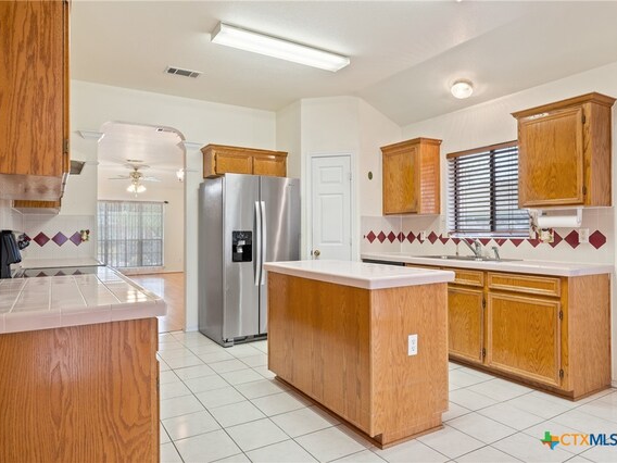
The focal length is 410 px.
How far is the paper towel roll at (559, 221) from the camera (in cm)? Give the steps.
Edges: (537, 222), (581, 221)
Actual size ≈ 35.6 cm
Size in pixels = √((581 - 537)² + (222 - 221)²) = 44 px
Distance from the camera = focal length × actual size / size in pixels = 410 × 35.6 / 44 = 331.7 cm
